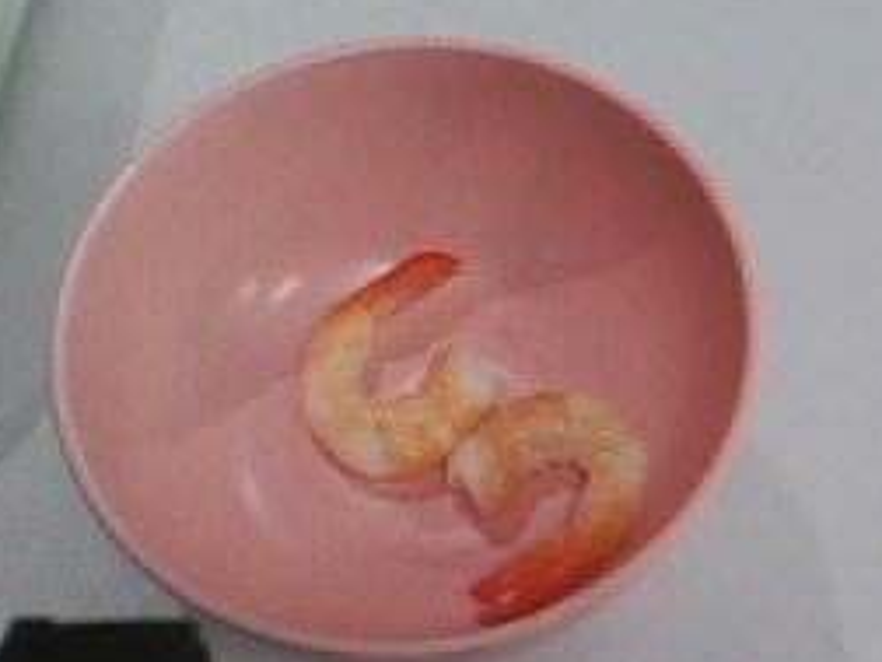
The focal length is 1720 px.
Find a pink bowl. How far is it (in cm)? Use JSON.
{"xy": [355, 159], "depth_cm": 37.5}
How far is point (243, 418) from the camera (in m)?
0.373
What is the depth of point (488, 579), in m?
0.357
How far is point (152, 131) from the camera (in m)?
0.426
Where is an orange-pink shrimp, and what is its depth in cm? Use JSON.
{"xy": [547, 429], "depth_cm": 37.0}
